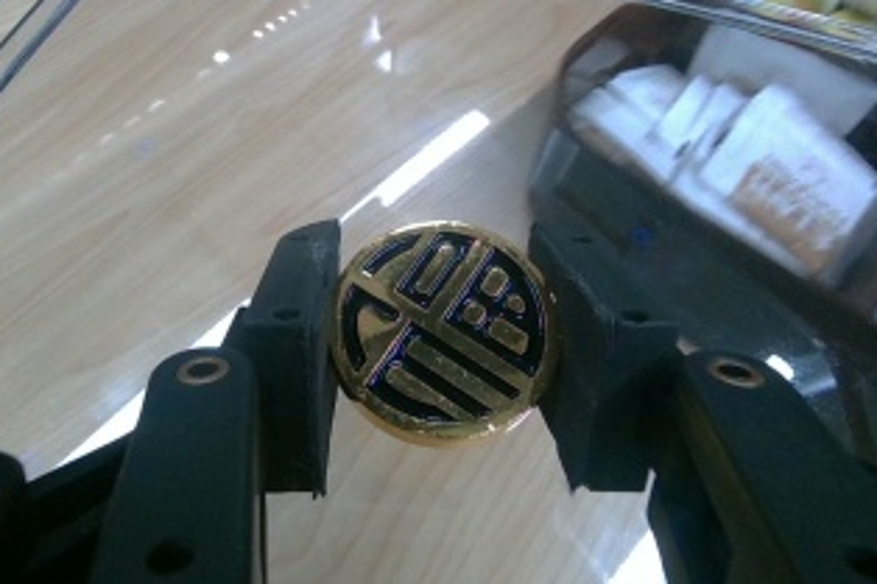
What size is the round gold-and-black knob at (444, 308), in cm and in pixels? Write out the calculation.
Physical span ≈ 3.4 cm
Edges: (444, 222), (444, 440)
Span in the image = 440 - 222 = 218 px
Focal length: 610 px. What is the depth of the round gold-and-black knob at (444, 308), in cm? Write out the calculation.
Distance = focal length · physical span / span in the image = 610 · 3.4 / 218 = 9.5 cm
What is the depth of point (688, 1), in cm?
26.6
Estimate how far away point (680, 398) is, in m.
0.070
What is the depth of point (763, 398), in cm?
6.6
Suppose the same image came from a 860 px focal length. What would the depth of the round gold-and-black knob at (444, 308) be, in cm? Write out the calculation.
Distance = focal length · physical span / span in the image = 860 · 3.4 / 218 = 13.4 cm
